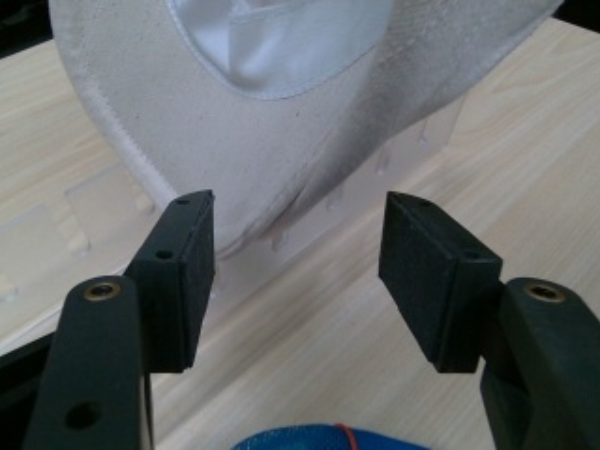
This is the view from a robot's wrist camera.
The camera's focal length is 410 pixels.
Q: is the spot at pixel (582, 70) further away than 50 cm from cam
Write 1 for yes and 0 for no.
A: 0
Q: For the spot at pixel (527, 240) and the spot at pixel (284, 334), which is farther from the camera? Use a full sentence.
A: In terms of distance to the camera, between the spot at pixel (527, 240) and the spot at pixel (284, 334) the larger belongs to the spot at pixel (527, 240).
Q: Check whether the distance from the camera to the spot at pixel (229, 291) exceeds 8 cm. Write 1 for yes and 0 for no.
A: 1
Q: Estimate the distance from the camera to the spot at pixel (582, 68). Give it in cm. Use a full sentence.
A: The spot at pixel (582, 68) appears at a camera distance of 35.4 cm.
Q: Checking: how far is the spot at pixel (529, 169) from my camera right now in cm? Use a full sentence.
A: The spot at pixel (529, 169) lies at roughly 28.0 cm from the camera.
